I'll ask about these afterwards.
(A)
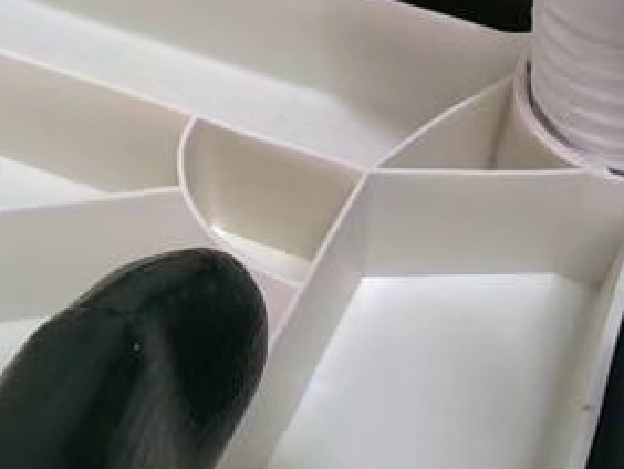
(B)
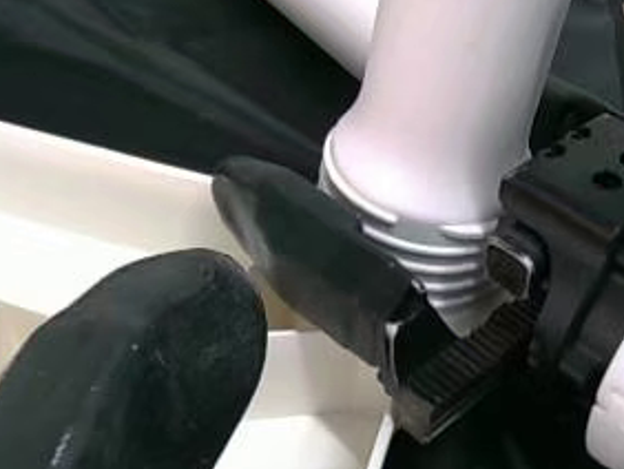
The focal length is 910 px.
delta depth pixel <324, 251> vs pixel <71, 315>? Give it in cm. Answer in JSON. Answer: {"answer_cm": 9.7}
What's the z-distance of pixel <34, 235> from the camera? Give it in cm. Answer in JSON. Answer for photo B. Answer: {"answer_cm": 21.2}
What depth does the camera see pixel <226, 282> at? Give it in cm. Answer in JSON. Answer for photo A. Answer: {"answer_cm": 9.7}
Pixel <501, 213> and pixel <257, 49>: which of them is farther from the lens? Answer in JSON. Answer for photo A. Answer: {"answer": "pixel <257, 49>"}
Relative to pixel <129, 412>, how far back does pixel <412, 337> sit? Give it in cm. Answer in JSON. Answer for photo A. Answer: {"answer_cm": 11.4}
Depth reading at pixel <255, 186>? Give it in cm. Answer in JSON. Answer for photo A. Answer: {"answer_cm": 19.5}
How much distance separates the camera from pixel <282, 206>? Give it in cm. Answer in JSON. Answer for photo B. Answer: {"answer_cm": 18.5}
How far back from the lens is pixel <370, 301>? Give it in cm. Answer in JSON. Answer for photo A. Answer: {"answer_cm": 19.1}
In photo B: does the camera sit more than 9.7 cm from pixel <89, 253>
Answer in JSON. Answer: {"answer": true}
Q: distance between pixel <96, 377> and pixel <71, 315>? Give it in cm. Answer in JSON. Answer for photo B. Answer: {"answer_cm": 1.2}
